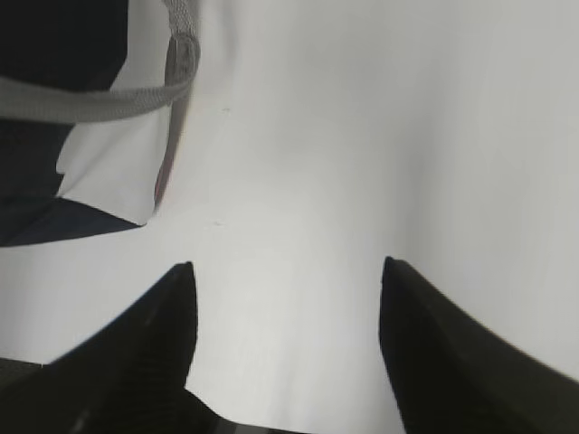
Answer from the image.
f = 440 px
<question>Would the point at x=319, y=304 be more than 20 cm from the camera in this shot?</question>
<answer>yes</answer>
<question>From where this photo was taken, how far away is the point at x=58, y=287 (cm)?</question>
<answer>The point at x=58, y=287 sits about 38.9 cm away.</answer>
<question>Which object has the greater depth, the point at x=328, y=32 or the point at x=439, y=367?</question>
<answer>I think the point at x=328, y=32.</answer>
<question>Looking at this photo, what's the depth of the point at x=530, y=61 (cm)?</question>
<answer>The point at x=530, y=61 sits about 38.0 cm away.</answer>
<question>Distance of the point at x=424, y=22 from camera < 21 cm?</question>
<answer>no</answer>
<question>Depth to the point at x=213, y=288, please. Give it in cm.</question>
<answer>Depth: 38.7 cm.</answer>
